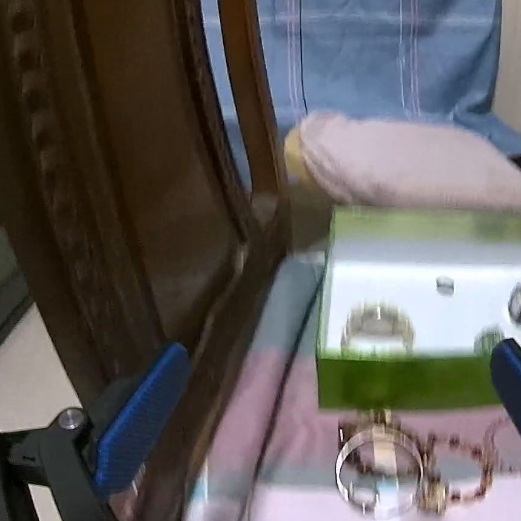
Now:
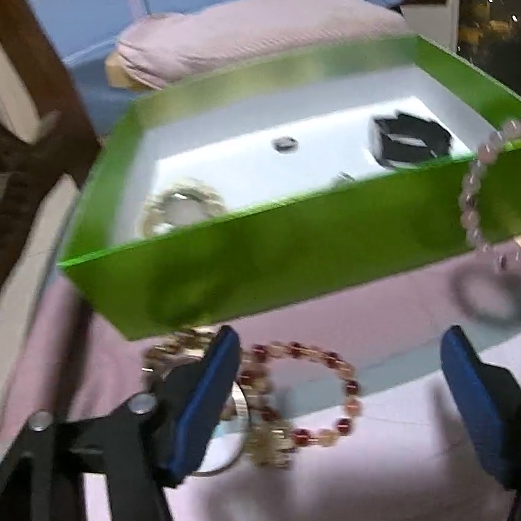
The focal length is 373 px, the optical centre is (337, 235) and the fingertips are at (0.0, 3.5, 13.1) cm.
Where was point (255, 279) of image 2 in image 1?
[426, 391]
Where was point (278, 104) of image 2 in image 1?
[444, 248]
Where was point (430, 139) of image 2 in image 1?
out of view
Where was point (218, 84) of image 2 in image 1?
[404, 222]
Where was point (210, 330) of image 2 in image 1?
[391, 417]
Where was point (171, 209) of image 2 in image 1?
[370, 322]
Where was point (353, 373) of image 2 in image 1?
[489, 462]
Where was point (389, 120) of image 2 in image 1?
out of view
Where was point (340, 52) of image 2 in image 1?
[498, 221]
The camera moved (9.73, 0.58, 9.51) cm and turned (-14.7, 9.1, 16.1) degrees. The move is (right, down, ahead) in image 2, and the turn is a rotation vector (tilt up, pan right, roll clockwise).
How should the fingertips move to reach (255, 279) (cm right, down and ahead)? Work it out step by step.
Match in image 1: (426, 391)
Lens distortion: too large to triangulate
Depth ~ 18.3 cm
Right of the camera ~ -4.2 cm
Down from the camera ~ 2.2 cm
From the fingertips = (right, down, depth) - fingertips = (-4.2, 2.2, 18.3) - (0.0, 3.5, 13.1) = (-4.2, -1.3, 5.2) cm
Would the fingertips close on that exact spot? no
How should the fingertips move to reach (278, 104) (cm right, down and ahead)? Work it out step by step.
Match in image 1: (444, 248)
Lens distortion: too large to triangulate
Depth ~ 32.4 cm
Right of the camera ~ -5.5 cm
Down from the camera ~ -12.1 cm
From the fingertips = (right, down, depth) - fingertips = (-5.5, -12.1, 32.4) - (0.0, 3.5, 13.1) = (-5.5, -15.6, 19.3) cm
Would the fingertips close on that exact spot? no
